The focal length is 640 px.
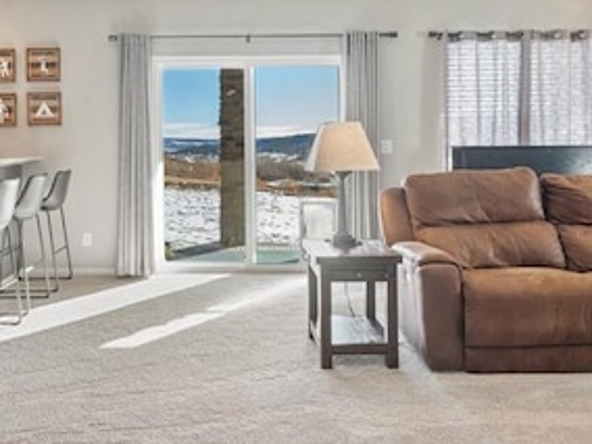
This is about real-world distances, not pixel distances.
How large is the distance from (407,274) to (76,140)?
3357 millimetres

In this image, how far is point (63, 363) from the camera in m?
3.42

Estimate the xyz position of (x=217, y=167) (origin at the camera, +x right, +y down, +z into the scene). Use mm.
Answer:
(-727, -507, 5790)

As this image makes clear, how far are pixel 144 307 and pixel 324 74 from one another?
2.66 meters

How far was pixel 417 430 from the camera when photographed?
109 inches

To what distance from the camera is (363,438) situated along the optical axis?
269cm

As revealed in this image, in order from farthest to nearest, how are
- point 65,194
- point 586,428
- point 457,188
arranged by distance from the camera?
1. point 65,194
2. point 457,188
3. point 586,428

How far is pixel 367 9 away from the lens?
5678 millimetres

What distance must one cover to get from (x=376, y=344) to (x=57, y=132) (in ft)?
11.7

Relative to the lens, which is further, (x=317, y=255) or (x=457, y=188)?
(x=457, y=188)

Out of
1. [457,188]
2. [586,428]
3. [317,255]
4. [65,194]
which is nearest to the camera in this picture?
[586,428]

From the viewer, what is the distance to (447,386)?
326 centimetres

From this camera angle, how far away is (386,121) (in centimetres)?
578

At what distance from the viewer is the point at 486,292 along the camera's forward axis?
339 cm

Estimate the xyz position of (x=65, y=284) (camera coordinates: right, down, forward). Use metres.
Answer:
(-1.94, 0.52, 5.29)

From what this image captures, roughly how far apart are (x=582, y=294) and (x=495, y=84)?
285 cm

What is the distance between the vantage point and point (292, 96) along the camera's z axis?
5763mm

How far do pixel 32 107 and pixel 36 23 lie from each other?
756 millimetres

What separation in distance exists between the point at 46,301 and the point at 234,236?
1804 millimetres

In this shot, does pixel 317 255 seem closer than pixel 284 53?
Yes

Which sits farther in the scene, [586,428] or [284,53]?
[284,53]

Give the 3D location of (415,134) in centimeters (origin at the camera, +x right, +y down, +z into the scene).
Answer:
(106, -81, 581)

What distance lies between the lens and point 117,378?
3.24 metres
